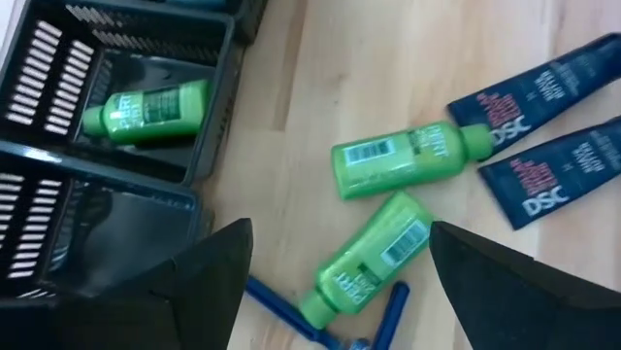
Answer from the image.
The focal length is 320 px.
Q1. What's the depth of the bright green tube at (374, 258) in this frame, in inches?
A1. 7.5 in

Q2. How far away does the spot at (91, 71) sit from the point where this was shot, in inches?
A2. 10.5 in

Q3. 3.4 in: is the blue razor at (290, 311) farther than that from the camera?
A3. yes

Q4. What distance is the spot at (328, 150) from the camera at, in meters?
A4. 0.237 m

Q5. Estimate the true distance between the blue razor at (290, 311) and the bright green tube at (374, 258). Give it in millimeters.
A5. 71 mm

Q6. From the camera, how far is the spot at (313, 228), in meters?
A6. 0.229 m

